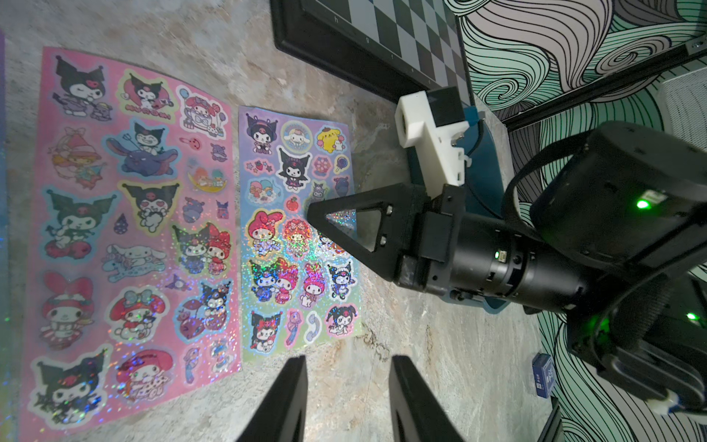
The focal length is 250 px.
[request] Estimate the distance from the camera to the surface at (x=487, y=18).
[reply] roughly 18.2 inches
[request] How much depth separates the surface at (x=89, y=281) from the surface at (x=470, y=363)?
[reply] roughly 9.6 inches
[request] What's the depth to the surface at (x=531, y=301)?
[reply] roughly 7.1 inches
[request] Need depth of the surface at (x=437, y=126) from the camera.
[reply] roughly 7.9 inches
